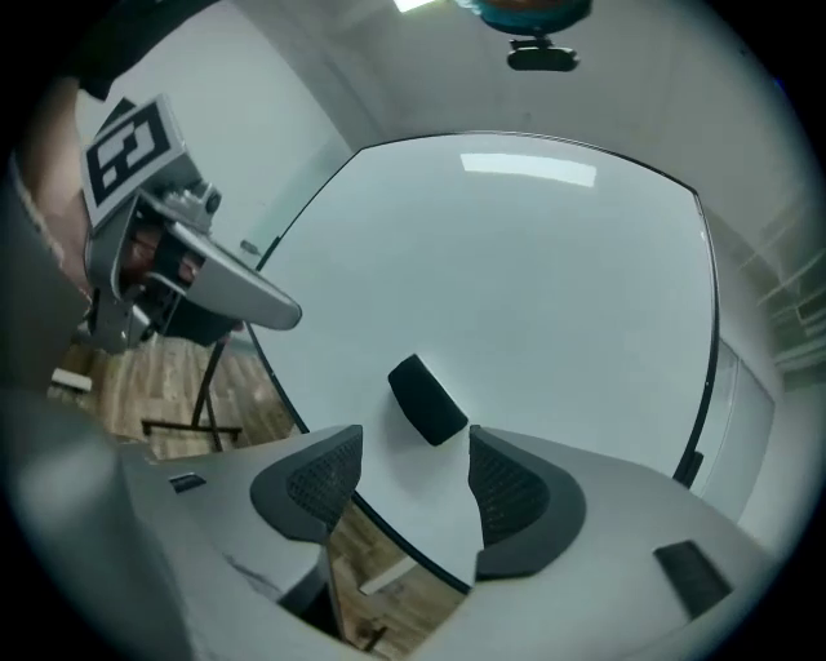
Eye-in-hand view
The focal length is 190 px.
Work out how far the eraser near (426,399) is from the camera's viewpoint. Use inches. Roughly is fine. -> approx. 9 inches
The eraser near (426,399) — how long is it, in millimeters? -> approx. 104 millimeters
